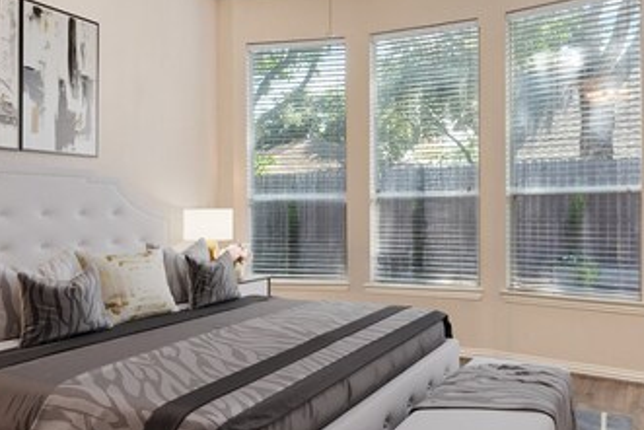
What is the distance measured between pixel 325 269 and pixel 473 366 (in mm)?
2287

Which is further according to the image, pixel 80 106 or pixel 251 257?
pixel 251 257

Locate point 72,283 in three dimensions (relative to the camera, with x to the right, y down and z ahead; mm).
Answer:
(-1133, 310, 2605)

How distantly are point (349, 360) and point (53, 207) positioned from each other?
2.17m

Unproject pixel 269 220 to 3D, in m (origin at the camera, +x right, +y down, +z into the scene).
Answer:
(-0.46, 0.05, 4.97)

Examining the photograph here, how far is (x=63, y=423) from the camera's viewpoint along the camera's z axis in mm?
1738

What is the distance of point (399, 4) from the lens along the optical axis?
15.0 ft

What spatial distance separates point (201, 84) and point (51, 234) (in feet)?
6.39

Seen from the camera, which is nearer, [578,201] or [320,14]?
[578,201]

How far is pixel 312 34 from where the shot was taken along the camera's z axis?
4.77 metres

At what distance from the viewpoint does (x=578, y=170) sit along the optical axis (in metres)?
4.03

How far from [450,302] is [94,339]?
2804 mm

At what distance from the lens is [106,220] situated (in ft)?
12.4

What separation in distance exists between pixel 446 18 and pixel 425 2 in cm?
22

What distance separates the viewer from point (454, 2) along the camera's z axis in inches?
172

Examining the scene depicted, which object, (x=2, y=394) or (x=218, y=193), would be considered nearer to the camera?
(x=2, y=394)

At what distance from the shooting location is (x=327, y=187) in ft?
15.8

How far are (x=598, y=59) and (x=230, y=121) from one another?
9.39ft

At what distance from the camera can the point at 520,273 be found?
426 cm

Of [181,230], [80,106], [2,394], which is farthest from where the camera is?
[181,230]

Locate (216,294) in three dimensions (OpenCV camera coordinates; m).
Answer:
(-0.63, 0.48, 3.44)

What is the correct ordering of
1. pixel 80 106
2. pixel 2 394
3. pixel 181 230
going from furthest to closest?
pixel 181 230 > pixel 80 106 > pixel 2 394

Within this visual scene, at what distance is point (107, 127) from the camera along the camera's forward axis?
3949 millimetres
